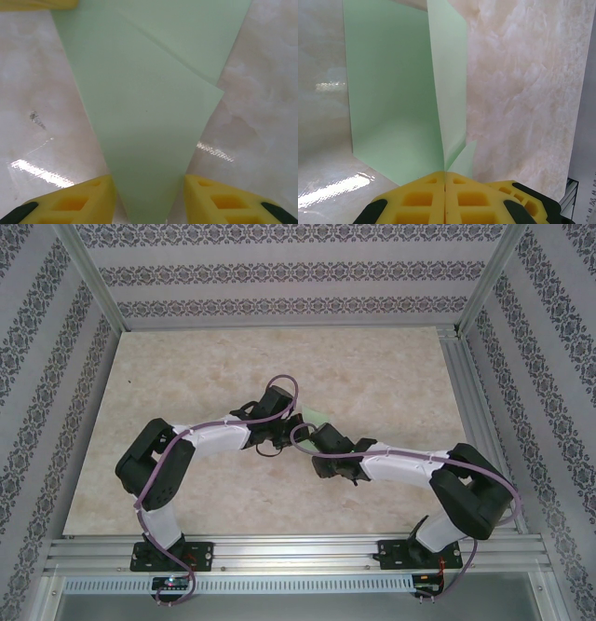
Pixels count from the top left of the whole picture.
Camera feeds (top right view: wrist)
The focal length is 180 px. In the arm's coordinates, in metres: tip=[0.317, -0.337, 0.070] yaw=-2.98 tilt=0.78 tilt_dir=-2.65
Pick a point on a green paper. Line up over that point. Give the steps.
Green paper: pixel (391, 102)
Going straight down, the gripper lands at: (394, 149)
Gap right in the image ≈ 0.000 m
Gap up in the image ≈ 0.035 m
Image right, in the arm's axes = (cos(yaw), sin(yaw)) = (cos(-2.98), sin(-2.98)) = (-0.987, -0.161)
Image up, in the arm's axes = (-sin(yaw), cos(yaw)) = (0.161, -0.987)
Move = gap right · image right + gap up · image up = 0.000 · (-0.987, -0.161) + 0.035 · (0.161, -0.987) = (0.006, -0.035) m
New position = tip + move = (0.317, -0.337) + (0.006, -0.035) = (0.323, -0.372) m
Length of the move = √(0.006² + (-0.035)²) = 0.036 m
Lined up to begin with (within 0.02 m)? 0.036 ≥ 0.02, so no
